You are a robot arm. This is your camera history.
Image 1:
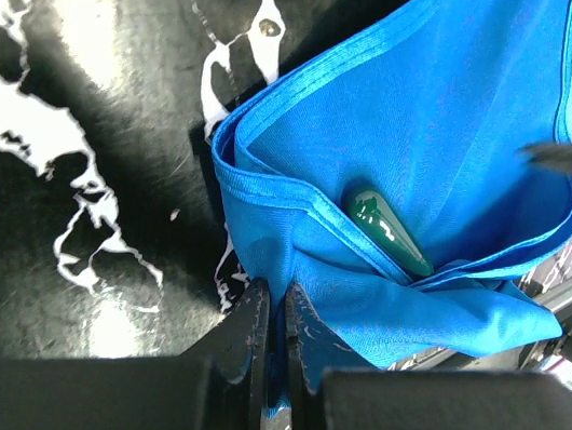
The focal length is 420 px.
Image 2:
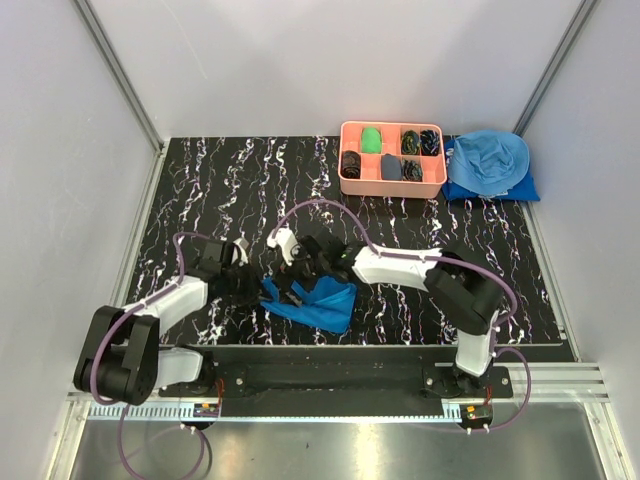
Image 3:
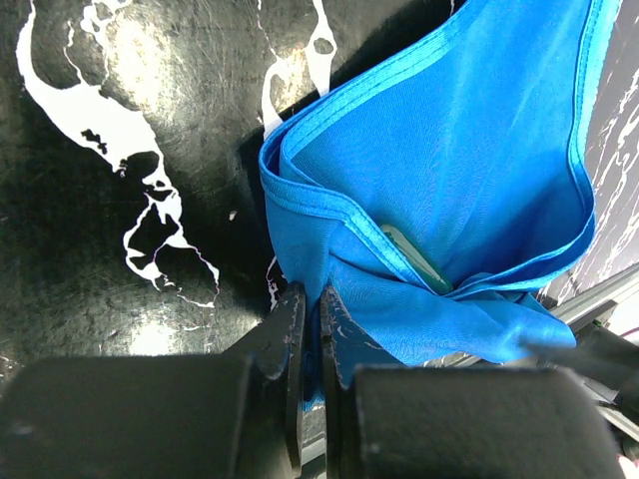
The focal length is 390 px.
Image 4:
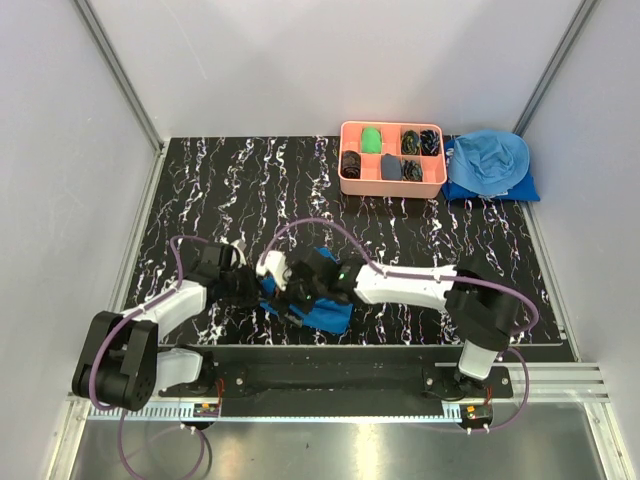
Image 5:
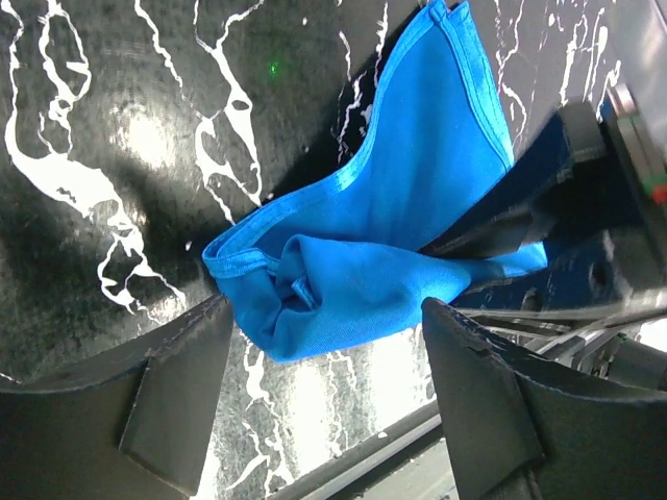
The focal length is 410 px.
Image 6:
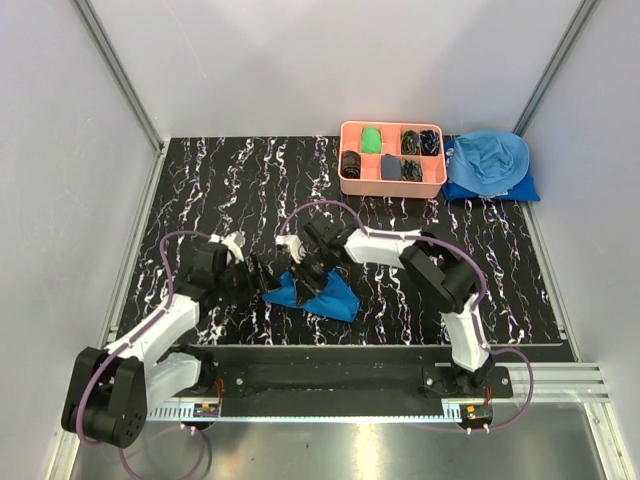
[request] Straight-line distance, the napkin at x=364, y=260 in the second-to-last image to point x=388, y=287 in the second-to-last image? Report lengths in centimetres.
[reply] 1.5 centimetres
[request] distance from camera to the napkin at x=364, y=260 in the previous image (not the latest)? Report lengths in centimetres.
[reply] 16.1 centimetres
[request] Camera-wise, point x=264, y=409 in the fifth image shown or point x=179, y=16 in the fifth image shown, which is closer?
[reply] point x=179, y=16 in the fifth image shown
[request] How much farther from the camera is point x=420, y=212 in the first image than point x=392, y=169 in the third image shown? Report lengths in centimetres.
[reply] 4.0 centimetres
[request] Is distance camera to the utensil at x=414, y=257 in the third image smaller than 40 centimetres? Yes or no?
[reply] yes
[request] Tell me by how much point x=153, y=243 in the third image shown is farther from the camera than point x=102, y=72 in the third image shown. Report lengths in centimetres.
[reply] 2.6 centimetres
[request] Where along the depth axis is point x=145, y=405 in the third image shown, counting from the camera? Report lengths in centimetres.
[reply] 3.1 centimetres
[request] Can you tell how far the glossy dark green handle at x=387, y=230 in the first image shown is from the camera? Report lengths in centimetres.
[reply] 16.9 centimetres
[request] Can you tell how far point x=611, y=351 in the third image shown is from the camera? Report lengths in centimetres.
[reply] 46.1 centimetres
